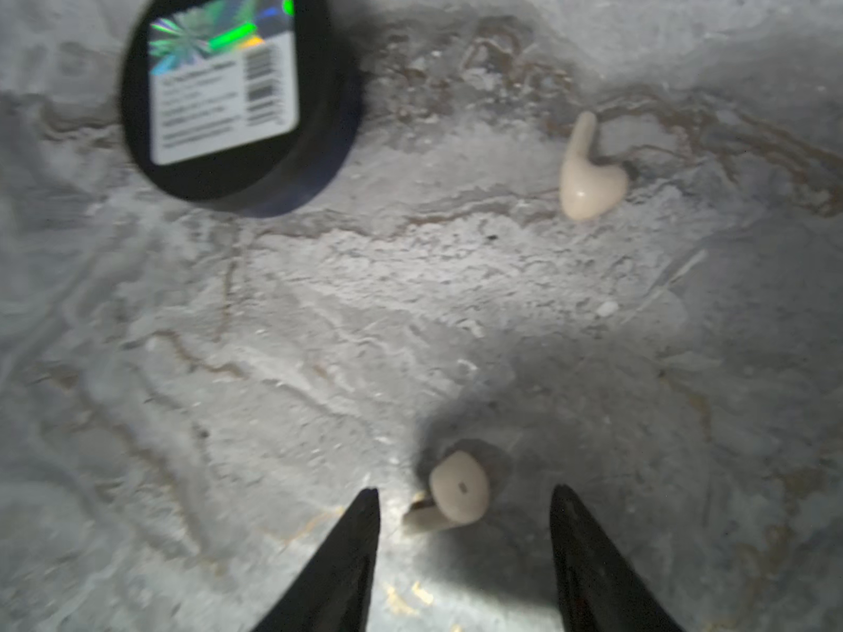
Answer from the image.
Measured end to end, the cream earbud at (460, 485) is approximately 2.5 cm.
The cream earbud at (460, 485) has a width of 1.7 cm.
